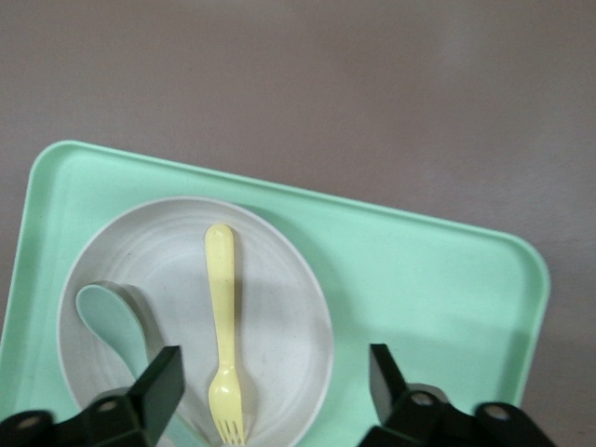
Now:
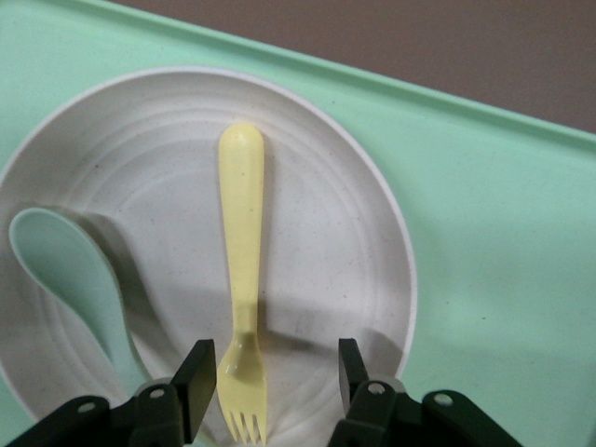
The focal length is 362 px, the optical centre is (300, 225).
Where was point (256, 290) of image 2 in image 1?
[233, 334]
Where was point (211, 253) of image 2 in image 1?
[204, 309]
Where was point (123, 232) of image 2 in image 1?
[146, 296]
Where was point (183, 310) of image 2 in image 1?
[186, 348]
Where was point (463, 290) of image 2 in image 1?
[377, 330]
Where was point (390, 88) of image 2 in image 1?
[315, 195]
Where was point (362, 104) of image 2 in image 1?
[298, 206]
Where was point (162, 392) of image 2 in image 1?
on the gripper
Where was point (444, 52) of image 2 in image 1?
[351, 168]
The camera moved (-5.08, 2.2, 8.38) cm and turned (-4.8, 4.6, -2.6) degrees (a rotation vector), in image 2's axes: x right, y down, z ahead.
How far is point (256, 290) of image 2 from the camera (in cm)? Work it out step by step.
In image 1: (233, 334)
Lens distortion: small
Without the rotation = (233, 334) rotated by (4.8, -4.6, 2.6) degrees = (200, 300)
Disparity in x = 200 - 256 = -56 px
Pixels from centre = 200 - 300 = -100 px
Depth = (focal length · move right - pixels from centre · move ahead) / disparity = (362 · (-5.08) - (-100) · 8.38) / (-56) = (-1838.96 - (-838)) / (-56) = -1000.96 / (-56) = 17.9 cm
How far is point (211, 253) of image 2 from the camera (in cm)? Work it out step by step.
In image 1: (204, 309)
Lens distortion: small
Without the rotation = (204, 309) rotated by (4.8, -4.6, 2.6) degrees = (171, 274)
Disparity in x = 171 - 211 = -40 px
Pixels from centre = 171 - 300 = -129 px
Depth = (focal length · move right - pixels from centre · move ahead) / disparity = (362 · (-5.08) - (-129) · 8.38) / (-40) = (-1838.96 - (-1081.02)) / (-40) = -757.94 / (-40) = 18.9 cm
